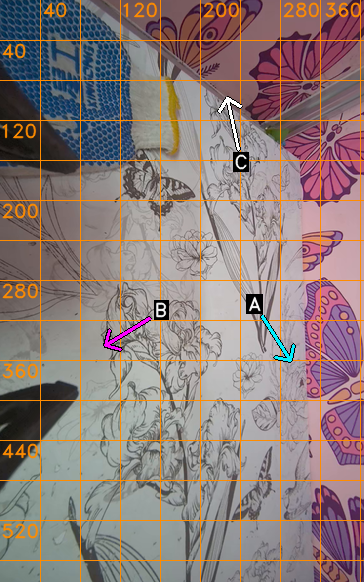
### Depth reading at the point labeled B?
Along the camera's viewing axis, the point labeled B is 17.9 cm out.

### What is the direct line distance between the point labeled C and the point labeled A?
Going straight from the point labeled C to the point labeled A covers 45.5 cm.

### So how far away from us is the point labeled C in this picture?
The point labeled C lies at roughly 34.5 cm from the camera.

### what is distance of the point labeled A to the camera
The point labeled A is at a depth of 36.8 cm.

